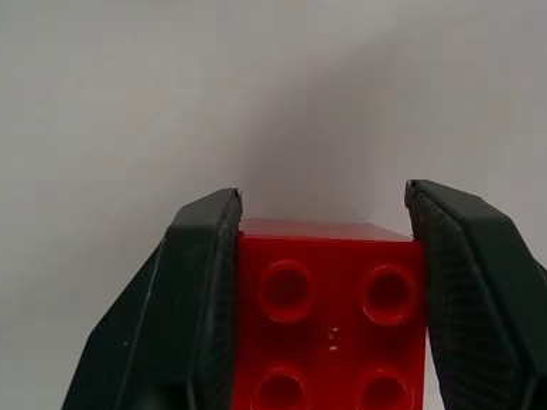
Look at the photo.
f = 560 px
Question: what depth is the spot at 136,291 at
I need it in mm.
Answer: ~69 millimetres

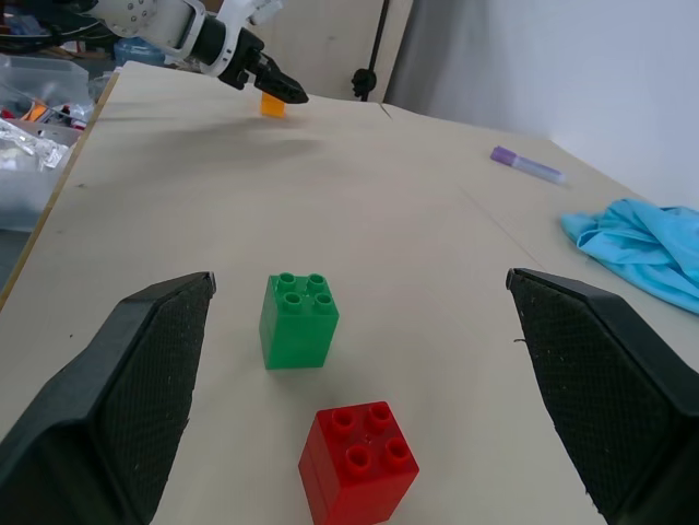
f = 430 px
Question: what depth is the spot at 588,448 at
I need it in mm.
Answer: ~73 millimetres

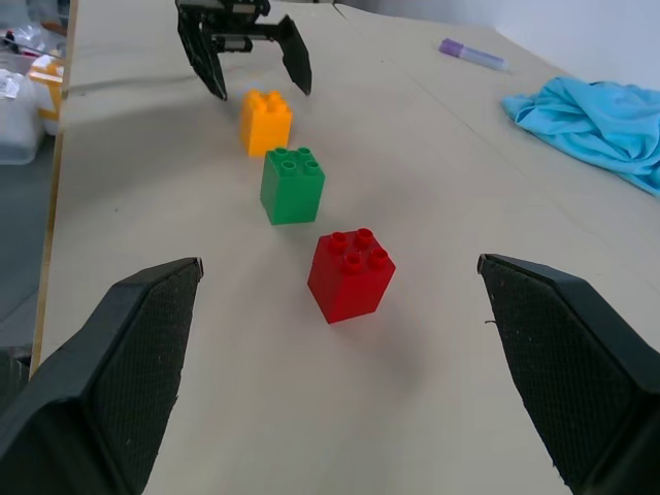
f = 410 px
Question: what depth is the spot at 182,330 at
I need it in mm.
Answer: ~88 millimetres

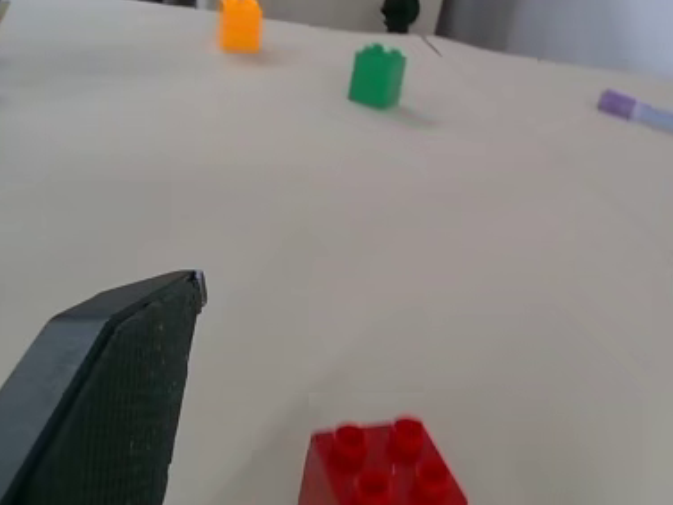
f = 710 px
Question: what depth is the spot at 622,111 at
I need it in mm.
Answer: ~679 millimetres

